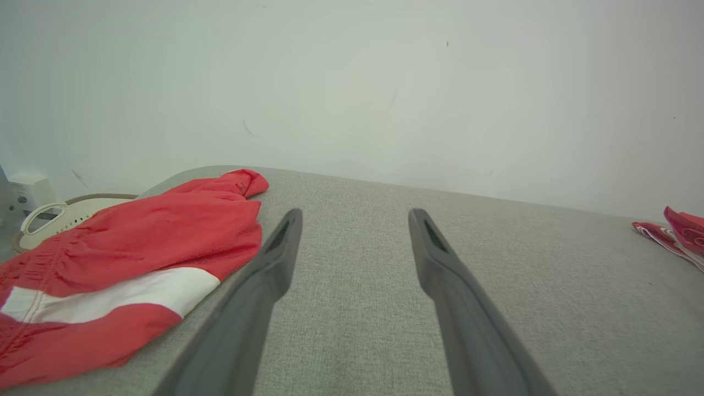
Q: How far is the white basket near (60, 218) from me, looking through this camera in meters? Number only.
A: 0.580
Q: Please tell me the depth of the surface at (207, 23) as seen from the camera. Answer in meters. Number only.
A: 0.497
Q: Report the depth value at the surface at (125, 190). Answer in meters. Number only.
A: 0.655
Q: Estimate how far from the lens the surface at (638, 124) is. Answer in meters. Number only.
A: 0.552
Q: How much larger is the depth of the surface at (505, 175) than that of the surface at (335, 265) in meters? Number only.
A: 0.369
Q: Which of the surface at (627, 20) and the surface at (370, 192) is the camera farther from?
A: surface at (627, 20)
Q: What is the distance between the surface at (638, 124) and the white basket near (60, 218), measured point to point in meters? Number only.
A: 1.335
